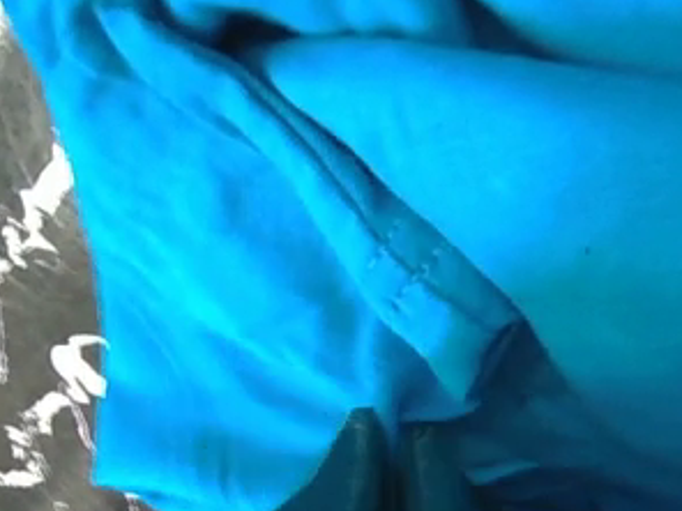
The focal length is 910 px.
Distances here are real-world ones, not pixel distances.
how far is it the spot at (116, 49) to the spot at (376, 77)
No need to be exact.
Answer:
About 4 centimetres
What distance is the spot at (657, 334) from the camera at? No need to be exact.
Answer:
About 10 centimetres
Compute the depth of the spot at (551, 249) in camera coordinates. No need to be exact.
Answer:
About 10 centimetres
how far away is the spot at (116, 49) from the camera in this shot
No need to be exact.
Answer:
About 13 centimetres
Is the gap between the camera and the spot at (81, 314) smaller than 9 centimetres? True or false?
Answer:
False
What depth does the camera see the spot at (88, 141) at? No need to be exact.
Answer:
About 15 centimetres
